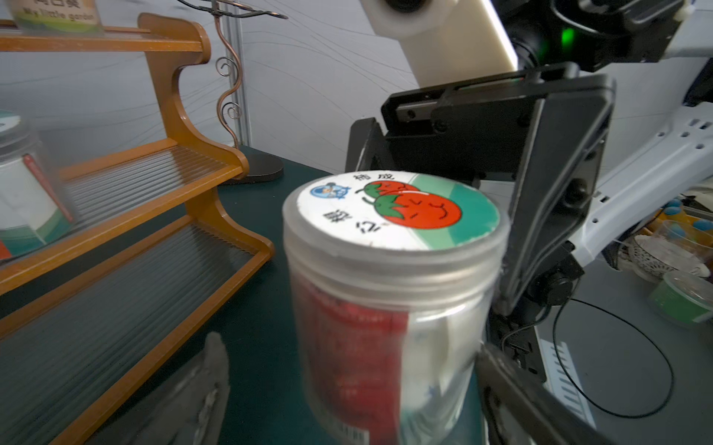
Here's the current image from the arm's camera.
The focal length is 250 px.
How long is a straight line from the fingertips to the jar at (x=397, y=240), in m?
It's 0.055 m.
